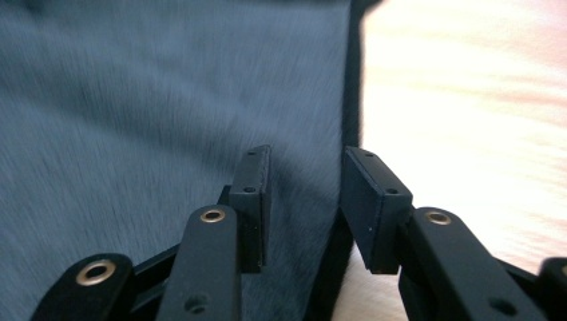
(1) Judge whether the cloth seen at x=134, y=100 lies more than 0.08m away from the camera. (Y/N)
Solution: Y
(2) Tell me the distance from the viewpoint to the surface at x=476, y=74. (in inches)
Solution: around 6.8in
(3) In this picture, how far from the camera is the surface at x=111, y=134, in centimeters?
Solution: around 15.1cm
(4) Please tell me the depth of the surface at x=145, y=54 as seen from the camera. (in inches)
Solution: around 6.8in
